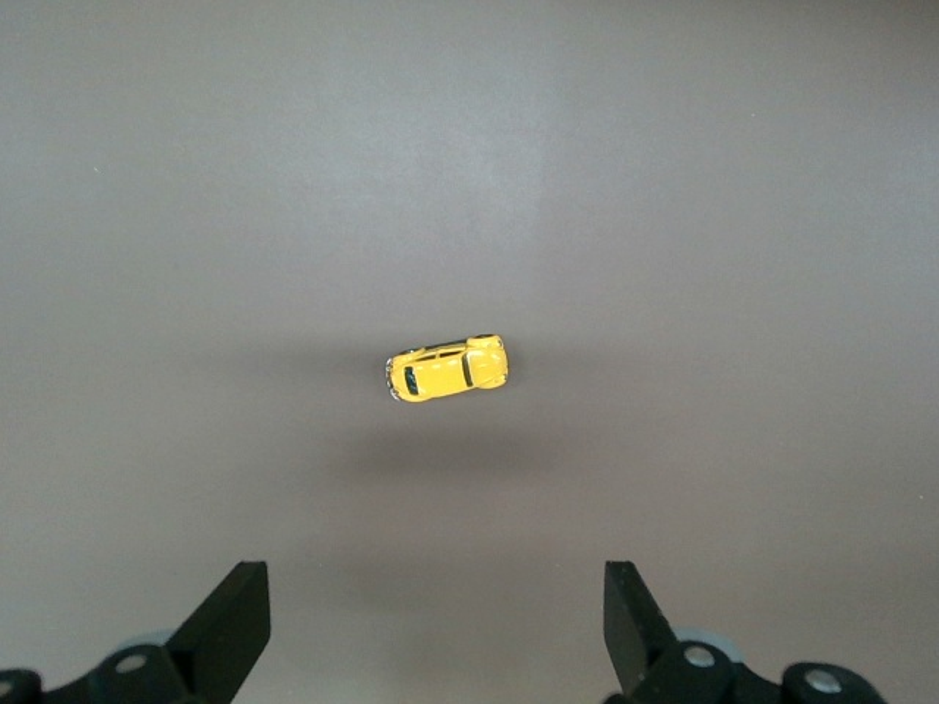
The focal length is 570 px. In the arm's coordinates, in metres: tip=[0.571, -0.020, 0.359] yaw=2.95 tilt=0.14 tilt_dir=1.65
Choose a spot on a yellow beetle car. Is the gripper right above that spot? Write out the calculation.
Yellow beetle car: at (474, 363)
Going straight down, the gripper lands at: (447, 336)
Offset right in the image ≈ 0.024 m
Offset up in the image ≈ -0.017 m
Image right, in the arm's axes = (cos(yaw), sin(yaw)) = (cos(2.95), sin(2.95)) = (-0.982, 0.190)
Image up, in the arm's axes = (-sin(yaw), cos(yaw)) = (-0.190, -0.982)
Move = offset right × image right + offset up × image up = 0.024 × (-0.982, 0.190) + (-0.017) × (-0.190, -0.982) = (-0.020, 0.021) m
Goal = tip + move = (0.571, -0.020) + (-0.020, 0.021) = (0.551, 0.001) m
Length of the move = √((-0.020)² + 0.021²) = 0.029 m
Lined up (within 0.02 m)? 0.029 ≥ 0.02, so no
